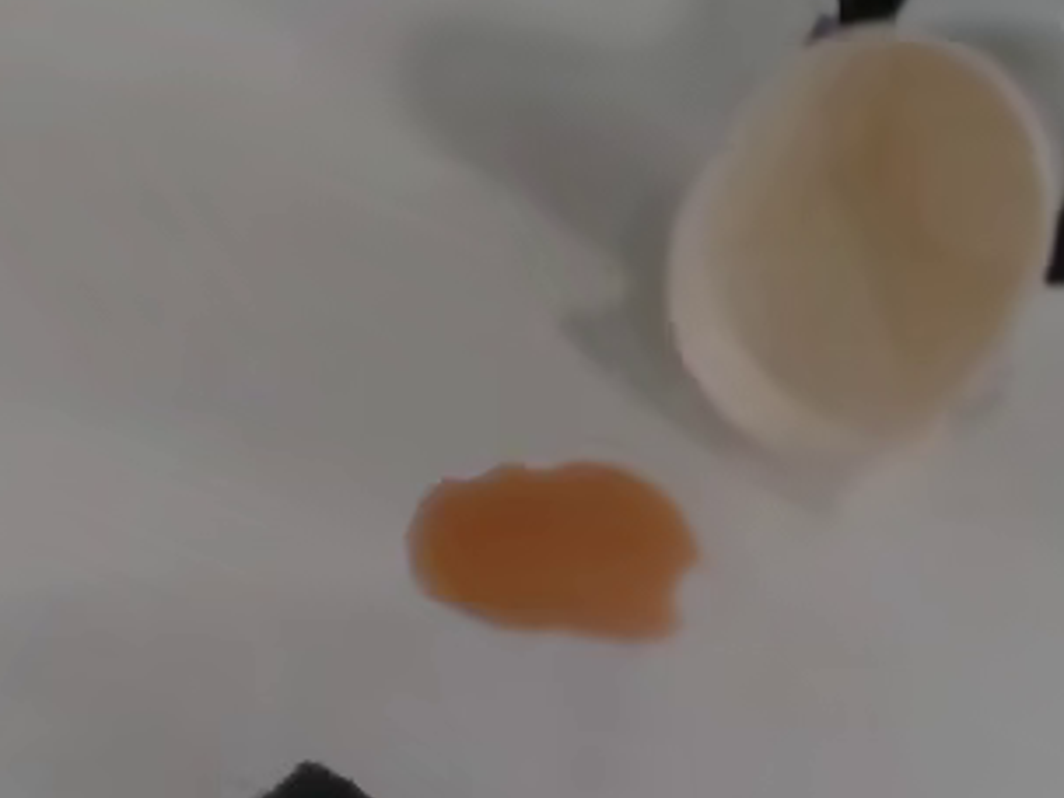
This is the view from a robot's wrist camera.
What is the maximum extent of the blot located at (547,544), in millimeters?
I'd say 49 millimeters.
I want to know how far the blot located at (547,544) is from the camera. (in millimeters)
Approximately 349 millimeters.
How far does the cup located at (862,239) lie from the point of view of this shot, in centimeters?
38.8 centimeters or so.
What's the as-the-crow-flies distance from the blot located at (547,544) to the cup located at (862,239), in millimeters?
It comes to 84 millimeters.
